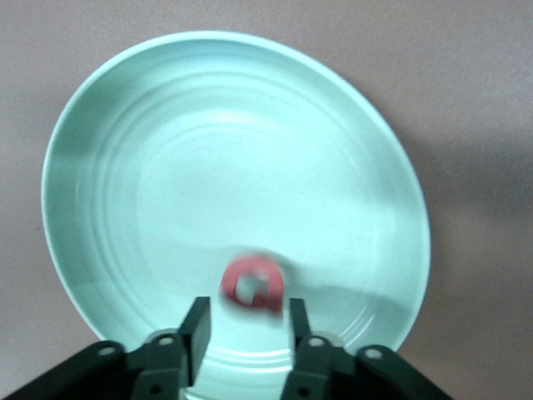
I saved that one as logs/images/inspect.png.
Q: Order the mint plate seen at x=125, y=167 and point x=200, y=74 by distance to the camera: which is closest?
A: point x=200, y=74
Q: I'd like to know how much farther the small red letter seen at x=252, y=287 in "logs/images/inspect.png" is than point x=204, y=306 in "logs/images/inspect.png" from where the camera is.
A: 3.7 cm
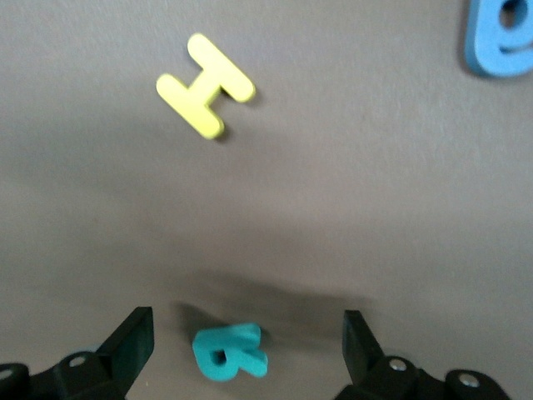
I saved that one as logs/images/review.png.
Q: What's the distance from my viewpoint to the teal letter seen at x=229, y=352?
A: 15.6 cm
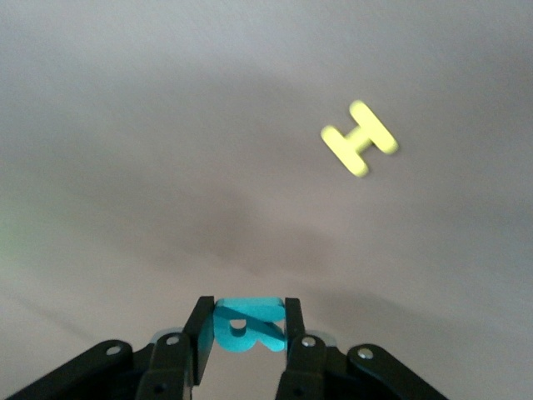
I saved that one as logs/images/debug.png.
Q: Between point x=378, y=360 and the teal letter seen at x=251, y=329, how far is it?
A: 6.5 cm
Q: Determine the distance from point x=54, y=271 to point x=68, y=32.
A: 19.3 cm
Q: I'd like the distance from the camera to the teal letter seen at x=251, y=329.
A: 15.1 cm
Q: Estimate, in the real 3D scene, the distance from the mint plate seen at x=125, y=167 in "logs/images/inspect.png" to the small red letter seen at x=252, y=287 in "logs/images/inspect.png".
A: 10.0 cm
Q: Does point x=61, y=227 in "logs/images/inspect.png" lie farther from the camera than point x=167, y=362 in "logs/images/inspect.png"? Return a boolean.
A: true
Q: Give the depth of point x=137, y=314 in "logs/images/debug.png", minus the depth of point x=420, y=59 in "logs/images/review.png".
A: 14.4 cm
